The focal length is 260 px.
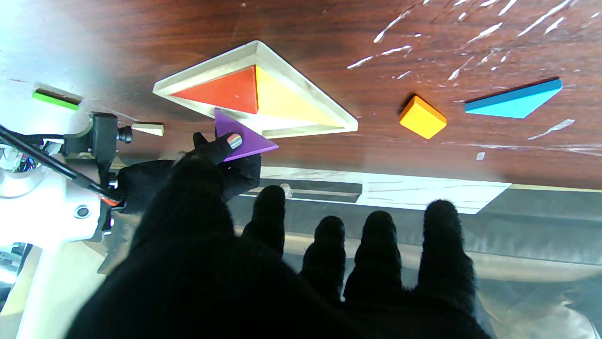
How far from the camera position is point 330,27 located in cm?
16.2

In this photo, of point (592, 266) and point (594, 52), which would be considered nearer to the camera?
point (594, 52)

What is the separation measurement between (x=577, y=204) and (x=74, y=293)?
1.238 meters

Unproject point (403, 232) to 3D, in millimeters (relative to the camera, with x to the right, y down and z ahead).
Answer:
(234, 155, 598)

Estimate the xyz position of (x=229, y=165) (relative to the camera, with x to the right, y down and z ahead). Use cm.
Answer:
(-8.5, -0.1, 29.6)

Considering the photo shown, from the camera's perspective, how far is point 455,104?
23.6 cm

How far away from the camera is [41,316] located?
69.2 cm

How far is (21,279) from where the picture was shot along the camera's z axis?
2.375 ft

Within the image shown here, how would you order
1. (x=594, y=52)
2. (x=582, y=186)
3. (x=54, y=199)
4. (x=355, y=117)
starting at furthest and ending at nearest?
(x=582, y=186)
(x=355, y=117)
(x=54, y=199)
(x=594, y=52)

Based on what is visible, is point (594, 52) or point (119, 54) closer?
point (594, 52)

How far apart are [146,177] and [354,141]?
0.266 m

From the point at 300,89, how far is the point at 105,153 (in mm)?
186

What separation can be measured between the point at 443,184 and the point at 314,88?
1.486 ft

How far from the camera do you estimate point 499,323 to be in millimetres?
507

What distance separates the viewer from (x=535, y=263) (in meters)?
0.515

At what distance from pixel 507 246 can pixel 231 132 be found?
606 mm

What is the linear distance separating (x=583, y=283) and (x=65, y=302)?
4.014 feet

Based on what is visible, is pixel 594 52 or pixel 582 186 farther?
pixel 582 186

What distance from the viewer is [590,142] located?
28.3 cm

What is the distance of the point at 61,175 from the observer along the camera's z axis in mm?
202

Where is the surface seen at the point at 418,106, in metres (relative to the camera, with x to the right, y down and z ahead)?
(0.105, -0.054, 0.234)

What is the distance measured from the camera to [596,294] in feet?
1.560

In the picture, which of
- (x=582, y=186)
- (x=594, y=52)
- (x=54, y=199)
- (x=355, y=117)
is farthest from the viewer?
(x=582, y=186)
